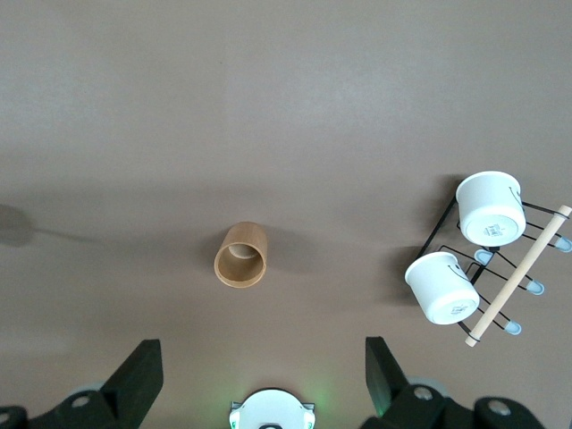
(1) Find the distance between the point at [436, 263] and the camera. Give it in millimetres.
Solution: Looks like 568 mm.
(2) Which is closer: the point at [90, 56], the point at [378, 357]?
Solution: It's the point at [378, 357].
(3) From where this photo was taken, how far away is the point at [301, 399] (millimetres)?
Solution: The depth is 760 mm.
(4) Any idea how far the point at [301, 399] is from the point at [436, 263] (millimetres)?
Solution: It's about 436 mm.
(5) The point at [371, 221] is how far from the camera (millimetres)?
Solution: It's roughly 664 mm from the lens.
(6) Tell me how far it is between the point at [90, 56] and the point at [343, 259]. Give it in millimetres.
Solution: About 583 mm, straight-line.
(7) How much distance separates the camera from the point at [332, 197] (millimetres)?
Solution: 652 mm or so.
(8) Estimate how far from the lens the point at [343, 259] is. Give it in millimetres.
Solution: 682 mm or so.
